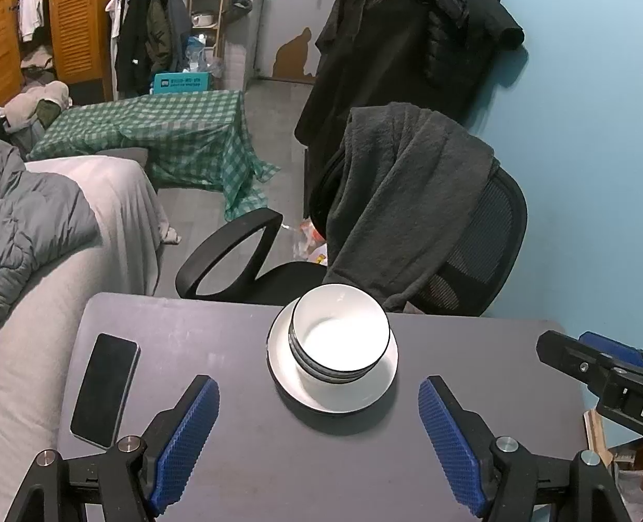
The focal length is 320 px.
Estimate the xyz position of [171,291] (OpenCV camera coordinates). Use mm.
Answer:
(-607, 115, 1183)

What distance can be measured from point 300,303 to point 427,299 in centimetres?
45.1

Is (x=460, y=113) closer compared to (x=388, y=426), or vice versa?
(x=388, y=426)

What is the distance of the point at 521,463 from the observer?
60 mm

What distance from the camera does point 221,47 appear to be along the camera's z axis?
1722 mm

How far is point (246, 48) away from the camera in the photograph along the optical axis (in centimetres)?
194.2

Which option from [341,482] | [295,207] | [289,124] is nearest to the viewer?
[341,482]

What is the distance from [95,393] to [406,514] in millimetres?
449

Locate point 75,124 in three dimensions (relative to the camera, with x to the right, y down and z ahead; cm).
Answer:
(-131.2, -78.5, 121.4)

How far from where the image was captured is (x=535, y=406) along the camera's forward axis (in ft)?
1.44

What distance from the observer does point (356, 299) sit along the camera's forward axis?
36.5 cm

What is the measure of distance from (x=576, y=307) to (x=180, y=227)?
1.51 m

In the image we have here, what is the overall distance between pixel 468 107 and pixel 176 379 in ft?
3.86

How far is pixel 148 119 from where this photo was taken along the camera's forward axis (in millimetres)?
1273

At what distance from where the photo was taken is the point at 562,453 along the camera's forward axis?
1.257 feet

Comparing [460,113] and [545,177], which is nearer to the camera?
[545,177]

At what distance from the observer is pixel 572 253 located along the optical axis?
56.5cm

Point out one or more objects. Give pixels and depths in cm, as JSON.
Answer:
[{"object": "white plate", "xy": [371, 390], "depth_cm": 36.5}, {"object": "dark grey garment", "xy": [401, 203], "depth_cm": 60.4}, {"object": "black phone", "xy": [104, 388], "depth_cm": 32.5}, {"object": "grey table", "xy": [319, 489], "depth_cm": 31.8}]
